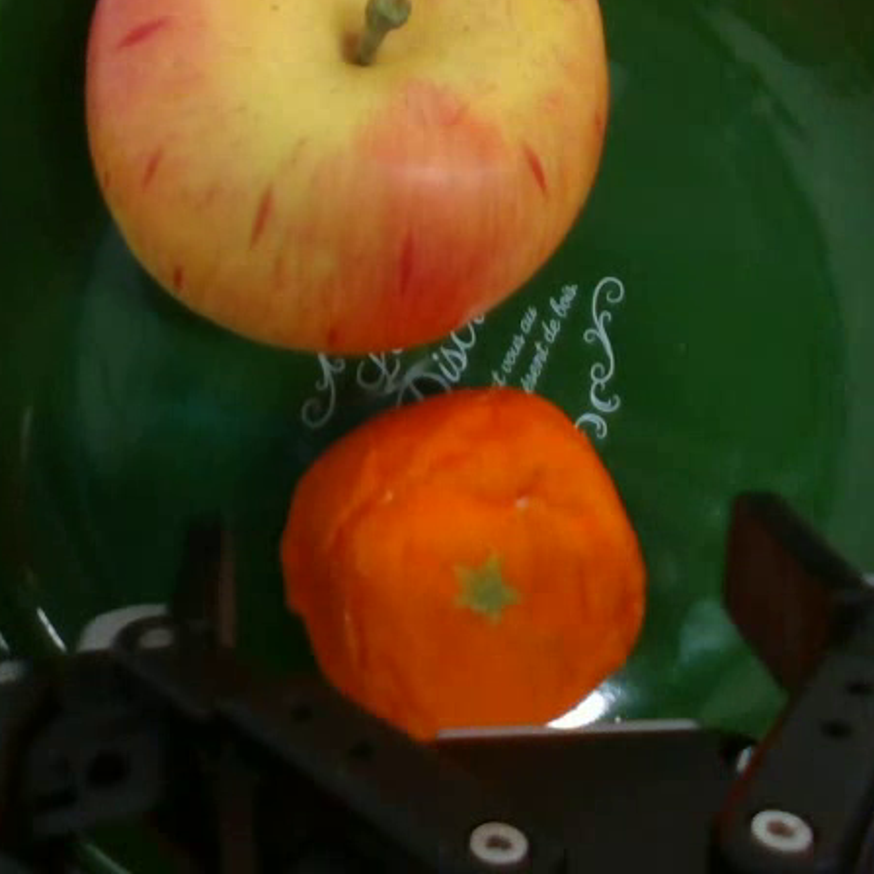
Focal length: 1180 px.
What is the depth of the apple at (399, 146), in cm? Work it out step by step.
Physical size ≈ 7.7 cm
Edges: (90, 146), (601, 146)
Size in pixels = 601 - 90 = 511 px
Distance from the camera = focal length × physical size / size in pixels = 1180 × 7.7 / 511 = 17.8 cm
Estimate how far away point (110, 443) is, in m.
0.22
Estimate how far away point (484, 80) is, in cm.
16.7
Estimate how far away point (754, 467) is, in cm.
23.2
